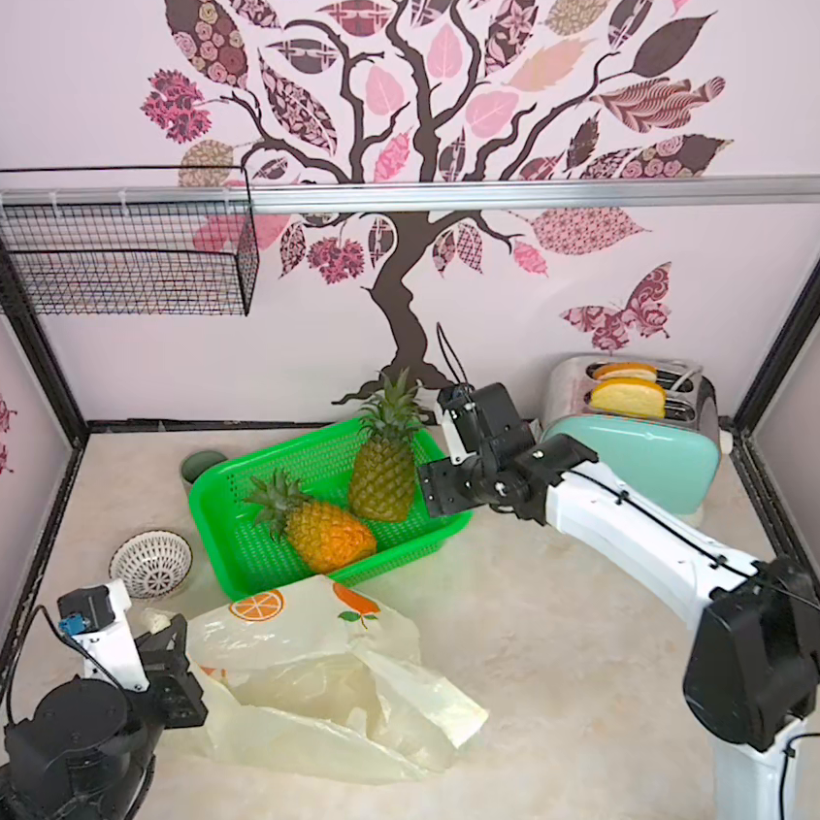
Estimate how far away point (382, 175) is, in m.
0.945
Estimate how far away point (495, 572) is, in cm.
105.2
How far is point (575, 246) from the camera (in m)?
1.027
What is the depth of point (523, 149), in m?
0.922
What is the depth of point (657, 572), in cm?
56.6
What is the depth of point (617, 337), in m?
1.154
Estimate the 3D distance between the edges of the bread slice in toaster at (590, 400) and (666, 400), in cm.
10.3
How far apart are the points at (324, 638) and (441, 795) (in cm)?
29.7
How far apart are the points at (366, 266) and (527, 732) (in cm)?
69.4
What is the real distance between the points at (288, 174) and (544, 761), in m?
0.829
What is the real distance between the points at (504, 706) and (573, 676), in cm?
10.1
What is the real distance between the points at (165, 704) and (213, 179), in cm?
69.9
